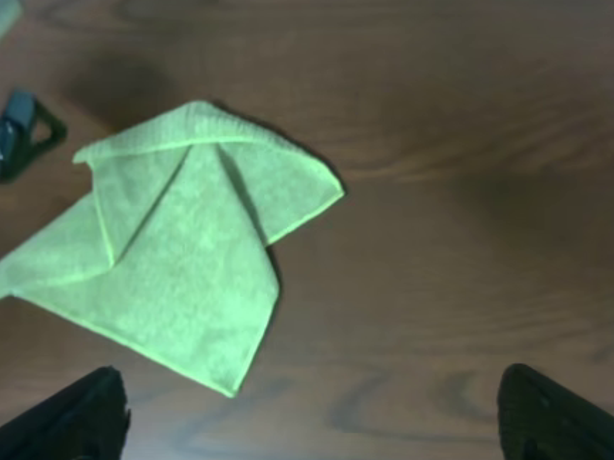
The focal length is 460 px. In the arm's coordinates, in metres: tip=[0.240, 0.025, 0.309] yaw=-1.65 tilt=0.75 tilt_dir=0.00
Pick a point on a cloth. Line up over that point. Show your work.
Cloth: at (147, 264)
Where the gripper would land: (334, 390)
Error right in the image ≈ -0.176 m
Error up in the image ≈ 0.111 m
Image right, in the arm's axes = (cos(yaw), sin(yaw)) = (cos(-1.65), sin(-1.65)) = (-0.079, -0.997)
Image up, in the arm's axes = (-sin(yaw), cos(yaw)) = (0.997, -0.079)
Move = error right × image right + error up × image up = -0.176 × (-0.079, -0.997) + 0.111 × (0.997, -0.079) = (0.125, 0.167) m
Goal = tip + move = (0.240, 0.025) + (0.125, 0.167) = (0.365, 0.192) m
Distance to move = √(0.125² + 0.167²) = 0.209 m
Lined up to begin with (within 0.02 m)? 0.209 ≥ 0.02, so no
